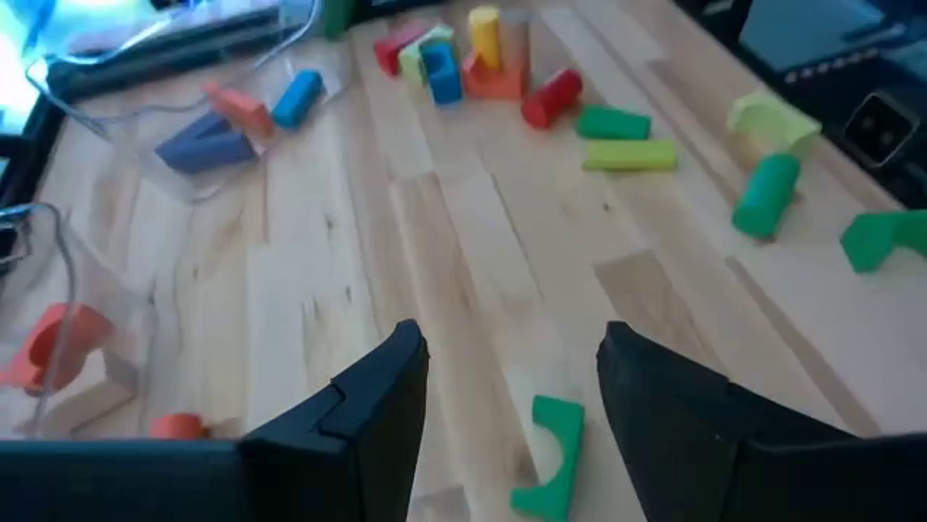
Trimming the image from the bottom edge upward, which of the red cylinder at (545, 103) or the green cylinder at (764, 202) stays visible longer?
the red cylinder
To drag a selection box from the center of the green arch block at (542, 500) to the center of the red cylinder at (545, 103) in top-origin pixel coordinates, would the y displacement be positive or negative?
negative
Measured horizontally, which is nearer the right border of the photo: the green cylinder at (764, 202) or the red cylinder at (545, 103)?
the green cylinder
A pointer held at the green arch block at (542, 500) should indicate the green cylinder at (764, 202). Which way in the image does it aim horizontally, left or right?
right
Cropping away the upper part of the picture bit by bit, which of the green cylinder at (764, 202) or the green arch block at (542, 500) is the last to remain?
the green arch block
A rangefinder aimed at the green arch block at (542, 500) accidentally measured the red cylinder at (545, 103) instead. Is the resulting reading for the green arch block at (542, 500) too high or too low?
too high
